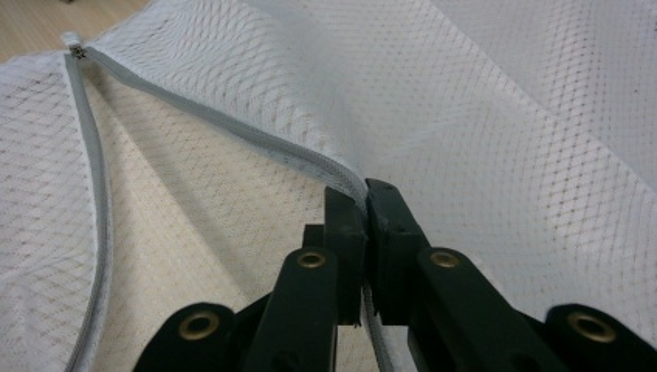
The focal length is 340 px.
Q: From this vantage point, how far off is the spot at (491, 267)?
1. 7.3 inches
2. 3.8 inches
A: 1
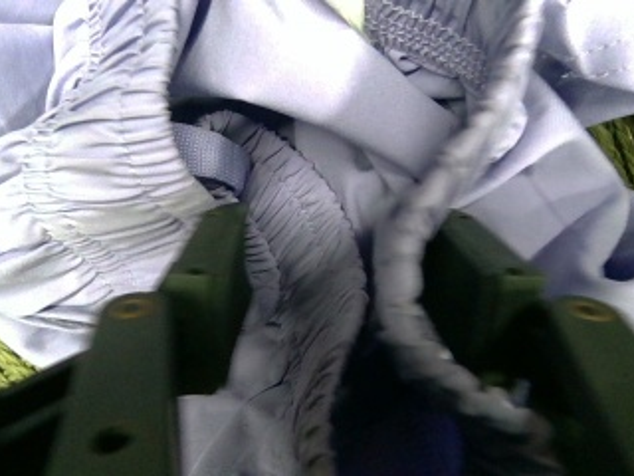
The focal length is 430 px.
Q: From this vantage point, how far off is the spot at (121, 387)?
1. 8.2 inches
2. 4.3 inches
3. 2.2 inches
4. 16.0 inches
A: 3
